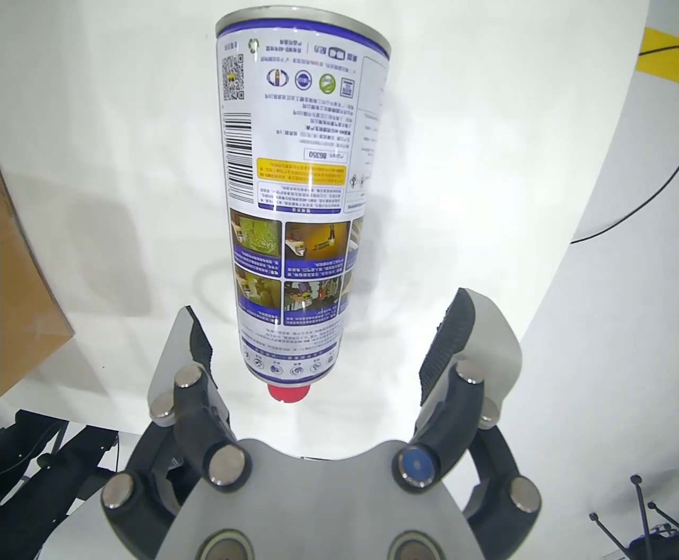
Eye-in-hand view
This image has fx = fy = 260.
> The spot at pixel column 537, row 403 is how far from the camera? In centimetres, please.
101.9 centimetres
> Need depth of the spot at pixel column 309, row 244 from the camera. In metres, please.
0.107 metres
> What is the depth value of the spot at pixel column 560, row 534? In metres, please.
1.594 metres
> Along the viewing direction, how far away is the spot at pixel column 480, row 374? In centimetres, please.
7.3 centimetres
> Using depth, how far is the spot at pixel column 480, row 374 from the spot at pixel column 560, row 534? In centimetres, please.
275.1 centimetres
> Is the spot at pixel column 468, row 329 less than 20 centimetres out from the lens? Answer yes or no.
yes
